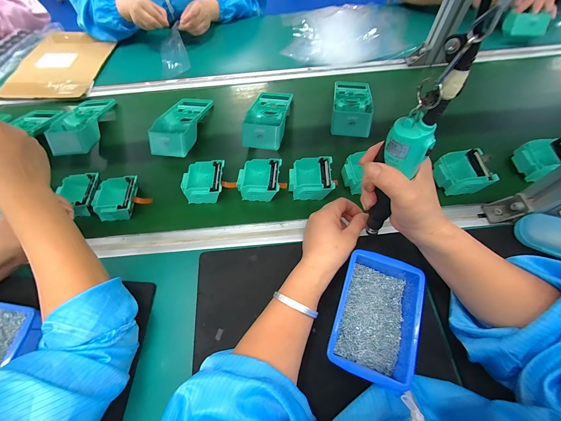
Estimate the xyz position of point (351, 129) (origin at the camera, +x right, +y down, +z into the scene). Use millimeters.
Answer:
(142, -164, 499)

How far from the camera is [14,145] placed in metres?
0.293

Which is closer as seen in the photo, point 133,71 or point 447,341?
point 447,341

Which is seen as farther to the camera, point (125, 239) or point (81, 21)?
point (81, 21)

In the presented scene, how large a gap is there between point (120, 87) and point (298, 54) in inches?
19.26

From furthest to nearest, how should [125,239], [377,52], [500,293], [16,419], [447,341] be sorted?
[377,52]
[125,239]
[447,341]
[500,293]
[16,419]

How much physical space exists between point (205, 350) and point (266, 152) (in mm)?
376

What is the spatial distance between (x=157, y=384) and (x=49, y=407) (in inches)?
5.02

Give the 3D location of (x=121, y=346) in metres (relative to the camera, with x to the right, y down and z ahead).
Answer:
(-0.198, 0.169, 0.307)

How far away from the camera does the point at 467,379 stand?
0.323m

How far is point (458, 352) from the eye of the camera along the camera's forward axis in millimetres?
339

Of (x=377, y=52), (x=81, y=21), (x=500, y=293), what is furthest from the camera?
(x=81, y=21)

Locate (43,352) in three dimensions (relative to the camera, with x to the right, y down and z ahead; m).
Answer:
(-0.255, 0.153, 0.266)

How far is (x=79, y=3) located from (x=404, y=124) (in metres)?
0.993

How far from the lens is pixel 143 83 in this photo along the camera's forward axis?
0.662 metres

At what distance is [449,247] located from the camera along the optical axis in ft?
0.945

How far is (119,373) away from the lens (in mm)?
297

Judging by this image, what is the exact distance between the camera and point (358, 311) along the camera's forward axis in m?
0.343

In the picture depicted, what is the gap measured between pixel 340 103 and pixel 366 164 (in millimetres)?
344

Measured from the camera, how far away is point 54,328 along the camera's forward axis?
272mm

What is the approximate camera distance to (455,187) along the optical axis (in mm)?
437

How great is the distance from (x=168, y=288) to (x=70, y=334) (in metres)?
0.132

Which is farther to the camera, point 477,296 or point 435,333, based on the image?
point 435,333
